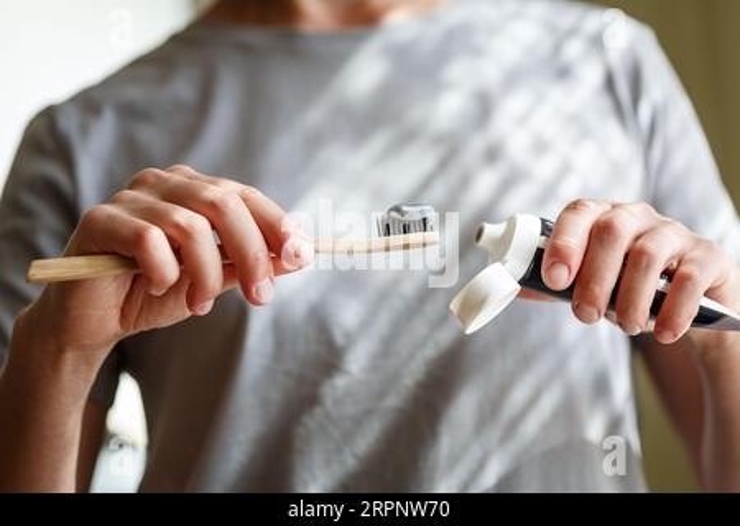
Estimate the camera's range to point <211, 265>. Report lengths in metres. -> Somewhere near 0.646 m.
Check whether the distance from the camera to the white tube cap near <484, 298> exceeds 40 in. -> no
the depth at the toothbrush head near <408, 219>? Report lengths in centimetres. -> Depth: 68.9 cm.
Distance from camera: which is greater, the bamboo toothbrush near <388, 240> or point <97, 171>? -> Point <97, 171> is farther.
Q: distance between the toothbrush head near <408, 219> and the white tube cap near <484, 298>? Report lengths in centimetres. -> approx 7.6 cm
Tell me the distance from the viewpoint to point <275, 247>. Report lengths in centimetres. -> The camera is 65.0 cm from point <275, 247>.
